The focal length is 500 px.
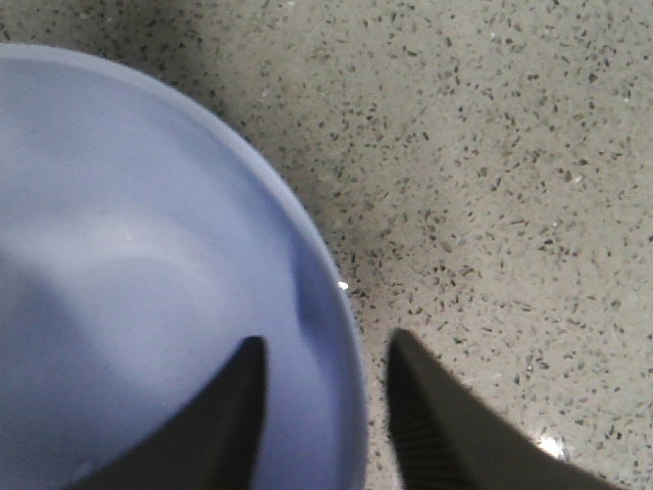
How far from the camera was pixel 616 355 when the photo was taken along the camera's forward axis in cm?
16.6

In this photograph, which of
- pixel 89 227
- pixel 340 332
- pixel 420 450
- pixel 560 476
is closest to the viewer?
pixel 560 476

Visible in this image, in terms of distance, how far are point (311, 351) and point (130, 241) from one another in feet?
0.248

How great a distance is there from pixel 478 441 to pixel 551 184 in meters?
0.121

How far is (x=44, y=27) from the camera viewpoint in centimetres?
18.0

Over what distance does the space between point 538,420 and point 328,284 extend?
0.088 m

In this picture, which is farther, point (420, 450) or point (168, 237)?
point (168, 237)

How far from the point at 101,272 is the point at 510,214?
0.139 m

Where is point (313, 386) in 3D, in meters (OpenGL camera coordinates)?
(-0.004, -0.039, -0.129)

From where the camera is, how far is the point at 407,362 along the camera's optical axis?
0.102 m

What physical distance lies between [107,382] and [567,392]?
0.496 feet

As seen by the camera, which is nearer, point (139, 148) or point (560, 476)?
point (560, 476)

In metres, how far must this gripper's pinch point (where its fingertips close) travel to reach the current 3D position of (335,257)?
0.059

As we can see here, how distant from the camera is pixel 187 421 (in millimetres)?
79

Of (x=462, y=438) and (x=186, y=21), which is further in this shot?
(x=186, y=21)

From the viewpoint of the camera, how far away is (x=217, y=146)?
151 mm

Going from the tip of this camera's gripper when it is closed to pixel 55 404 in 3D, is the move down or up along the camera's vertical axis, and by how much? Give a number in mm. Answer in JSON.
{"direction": "down", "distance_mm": 23}

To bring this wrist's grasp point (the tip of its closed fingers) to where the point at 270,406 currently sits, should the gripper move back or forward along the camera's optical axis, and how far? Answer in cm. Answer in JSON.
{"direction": "forward", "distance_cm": 2.6}

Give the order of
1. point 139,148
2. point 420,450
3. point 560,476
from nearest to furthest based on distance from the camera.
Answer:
point 560,476, point 420,450, point 139,148

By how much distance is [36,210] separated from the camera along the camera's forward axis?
0.158 meters

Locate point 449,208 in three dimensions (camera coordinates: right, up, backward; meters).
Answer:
(0.041, 0.009, -0.171)

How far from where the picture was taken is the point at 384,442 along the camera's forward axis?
6.60 inches

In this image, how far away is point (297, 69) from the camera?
175 mm

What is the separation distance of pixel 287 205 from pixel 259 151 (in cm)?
2.7

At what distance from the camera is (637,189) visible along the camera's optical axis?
169 mm

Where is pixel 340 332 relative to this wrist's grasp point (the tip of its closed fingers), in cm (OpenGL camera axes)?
(0.2, 0.8, -0.2)

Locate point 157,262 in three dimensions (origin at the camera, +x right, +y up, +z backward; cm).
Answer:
(-5.7, -0.9, -16.7)
